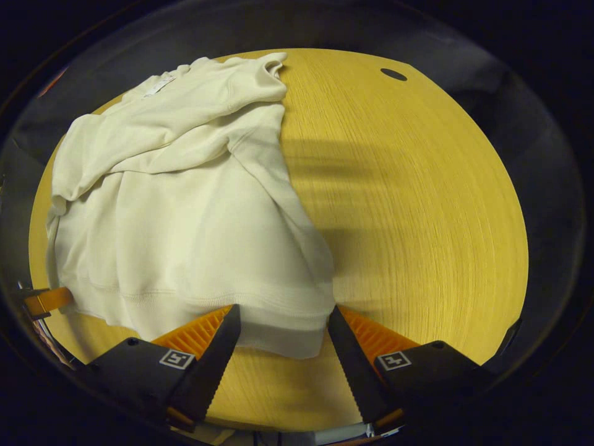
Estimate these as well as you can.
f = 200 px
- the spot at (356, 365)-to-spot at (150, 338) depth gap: 3.3 cm.
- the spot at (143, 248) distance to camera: 12.2 cm.
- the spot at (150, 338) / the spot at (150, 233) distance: 10.2 cm.
